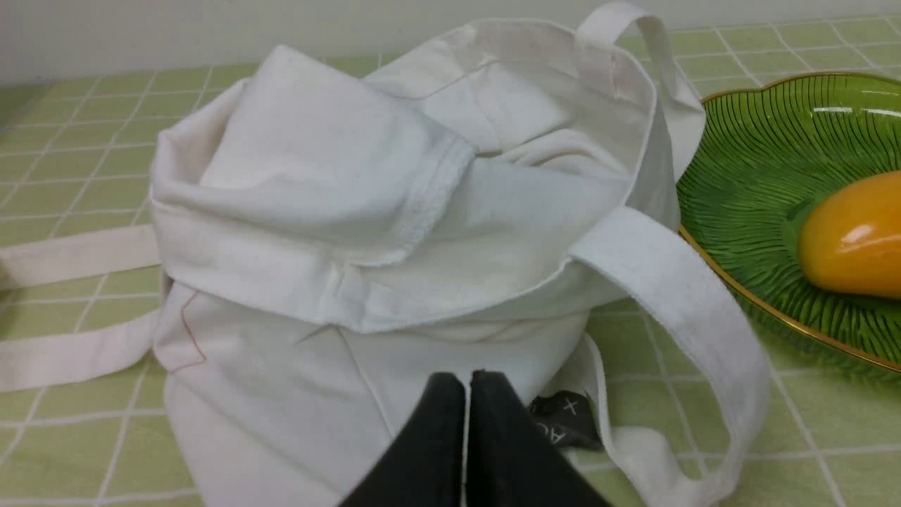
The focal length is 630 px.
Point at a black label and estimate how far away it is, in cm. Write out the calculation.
Position in the image: (563, 422)
Endpoints: (556, 392), (572, 447)
Span in the image = √((572 − 556)² + (447 − 392)²) = 57 px
Physical span ≈ 2.3 cm
Distance = focal length × physical span / span in the image = 630 × 2.3 / 57 = 25.4 cm
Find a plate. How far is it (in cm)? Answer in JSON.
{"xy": [760, 163], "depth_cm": 38.0}
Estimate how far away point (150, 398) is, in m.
0.286
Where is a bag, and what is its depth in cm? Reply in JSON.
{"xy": [393, 232], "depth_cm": 21.3}
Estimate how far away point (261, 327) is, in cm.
23.1
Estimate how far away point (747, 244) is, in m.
0.331
